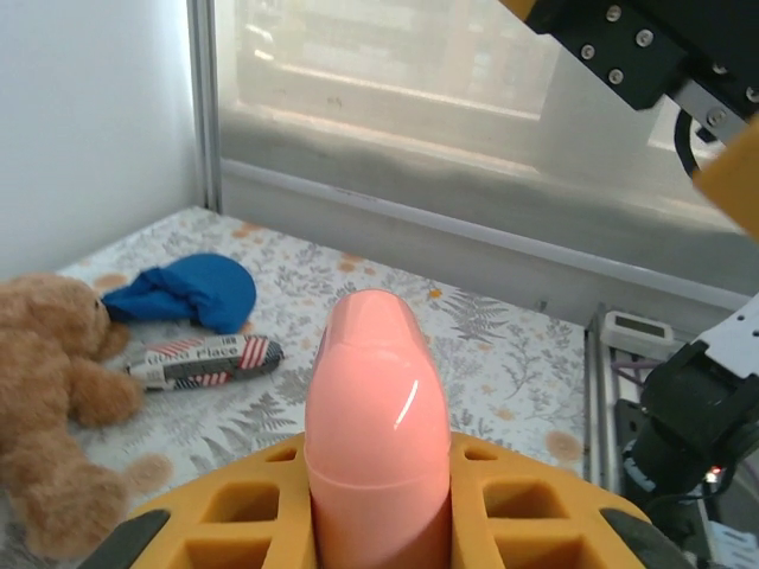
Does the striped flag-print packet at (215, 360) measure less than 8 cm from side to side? Yes.
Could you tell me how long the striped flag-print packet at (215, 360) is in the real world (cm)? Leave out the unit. 15.8
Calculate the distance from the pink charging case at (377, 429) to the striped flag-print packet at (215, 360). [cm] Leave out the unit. 46.5
